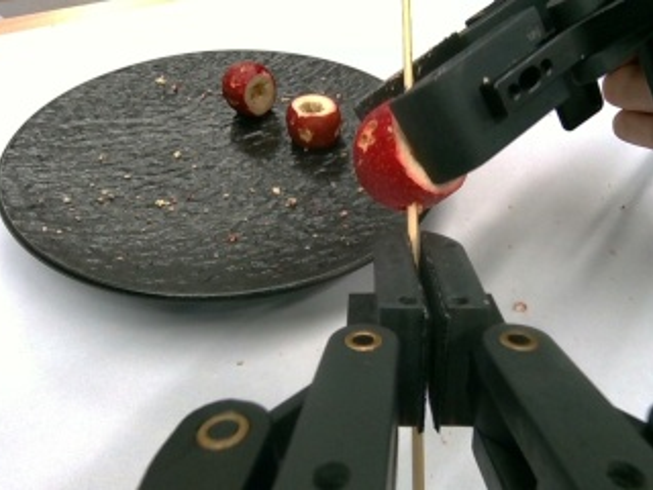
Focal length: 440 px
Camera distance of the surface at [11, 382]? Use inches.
6.4 inches.
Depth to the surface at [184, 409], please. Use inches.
6.1 inches.
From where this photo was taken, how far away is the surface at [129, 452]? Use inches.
5.7 inches.
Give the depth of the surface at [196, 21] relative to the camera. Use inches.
15.5 inches.
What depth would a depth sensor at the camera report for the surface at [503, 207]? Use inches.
9.2 inches.
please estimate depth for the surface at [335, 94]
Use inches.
11.0 inches.
